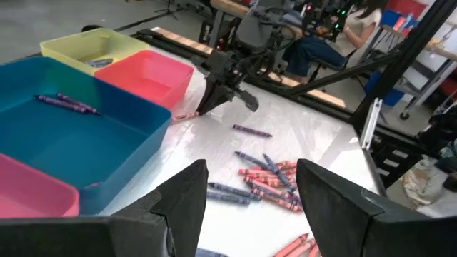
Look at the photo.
> Is the straight-line distance from the robot's fingertips to the purple crayon at (73, 107) at most 29 cm? Return a boolean.
False
> The dark blue crayon at (216, 185) left or right of gripper?
Left
> With the camera as the reference point, is the purple crayon at (73, 107) farther or closer than the pink tray at (37, 196)?
Farther
